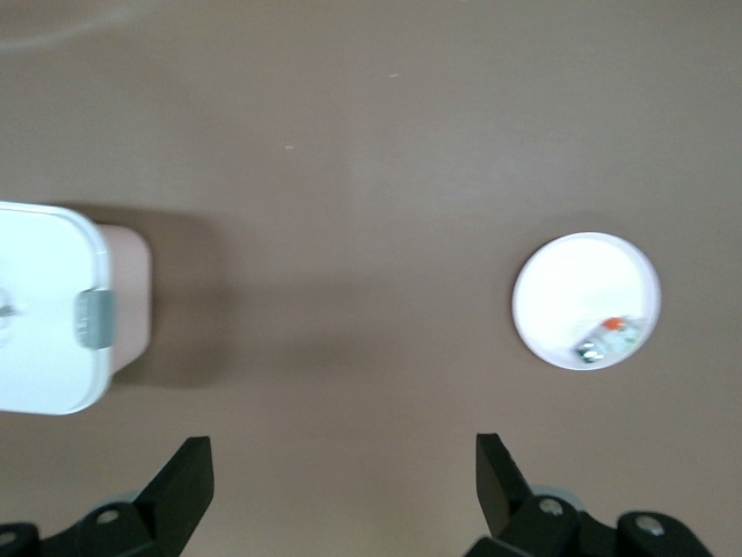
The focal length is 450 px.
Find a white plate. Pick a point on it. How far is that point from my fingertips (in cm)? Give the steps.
Where the fingertips would meet: pixel (344, 443), depth ≈ 16.4 cm
White plate: pixel (588, 277), depth ≈ 59.7 cm
Ahead = object depth − fingertip depth = 59.7 − 16.4 = 43.3 cm
Right of the fingertips ≈ 29.8 cm
Down from the fingertips ≈ -6.3 cm
Distance = √(ahead² + right² + down²) = √(43.3² + 29.8² + (-6.3)²) = 52.9 cm
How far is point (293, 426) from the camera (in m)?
0.659
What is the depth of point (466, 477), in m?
0.651
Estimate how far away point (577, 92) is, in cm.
57.4
